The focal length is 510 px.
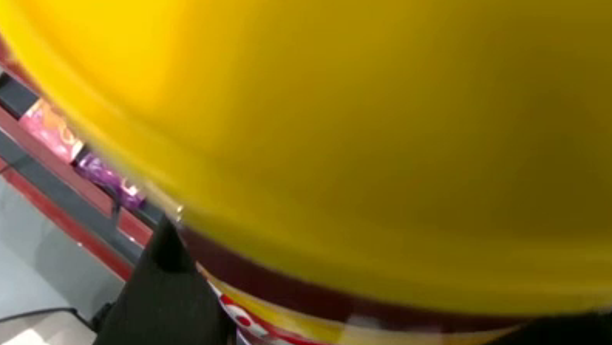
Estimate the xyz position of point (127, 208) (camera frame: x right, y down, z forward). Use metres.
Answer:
(-0.246, 0.049, 0.694)

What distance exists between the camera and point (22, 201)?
1.16 metres

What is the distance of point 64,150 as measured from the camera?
716 mm

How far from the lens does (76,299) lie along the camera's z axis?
109.6cm

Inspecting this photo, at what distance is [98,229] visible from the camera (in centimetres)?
109.3

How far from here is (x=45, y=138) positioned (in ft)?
2.37

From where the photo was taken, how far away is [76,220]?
1.09 metres

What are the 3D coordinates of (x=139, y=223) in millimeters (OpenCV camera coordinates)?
(-228, 70, 692)

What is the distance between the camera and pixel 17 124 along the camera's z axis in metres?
0.73

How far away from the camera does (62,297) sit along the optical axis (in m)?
1.10

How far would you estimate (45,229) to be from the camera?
113.9 cm
